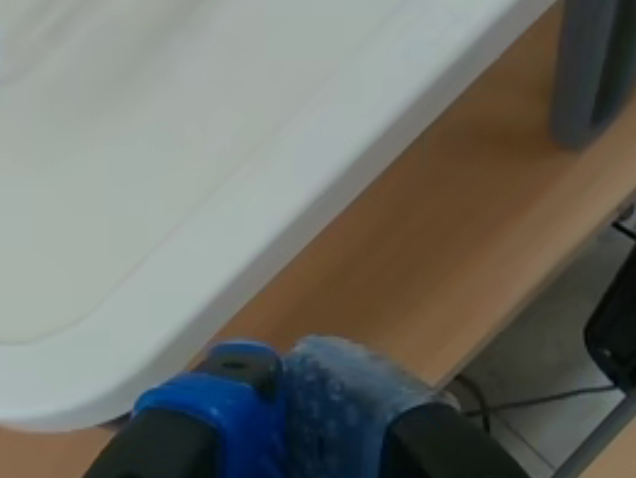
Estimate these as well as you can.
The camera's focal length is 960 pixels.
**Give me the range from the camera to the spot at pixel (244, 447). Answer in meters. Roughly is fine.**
0.11

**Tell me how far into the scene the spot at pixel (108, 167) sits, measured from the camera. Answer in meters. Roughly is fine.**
0.29

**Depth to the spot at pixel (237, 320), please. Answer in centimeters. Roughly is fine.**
49

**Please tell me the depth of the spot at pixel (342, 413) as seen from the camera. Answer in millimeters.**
114

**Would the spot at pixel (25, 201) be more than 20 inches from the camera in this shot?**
no

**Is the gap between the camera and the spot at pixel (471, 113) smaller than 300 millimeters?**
no

